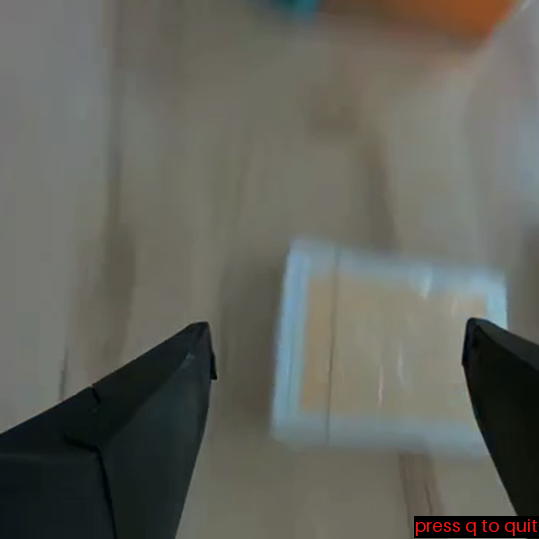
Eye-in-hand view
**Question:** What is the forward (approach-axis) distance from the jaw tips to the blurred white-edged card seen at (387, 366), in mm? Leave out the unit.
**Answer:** 57

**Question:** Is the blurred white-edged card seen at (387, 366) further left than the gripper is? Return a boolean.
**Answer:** false

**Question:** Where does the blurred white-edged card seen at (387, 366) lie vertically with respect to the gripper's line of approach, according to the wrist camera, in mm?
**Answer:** 41 down

